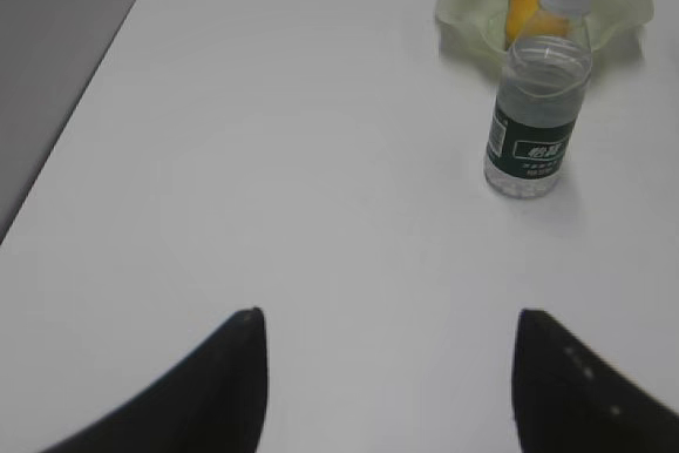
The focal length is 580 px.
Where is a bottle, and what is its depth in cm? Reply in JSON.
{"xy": [548, 63], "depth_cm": 36.2}
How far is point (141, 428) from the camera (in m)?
0.075
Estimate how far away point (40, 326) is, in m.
0.384
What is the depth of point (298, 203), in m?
0.450
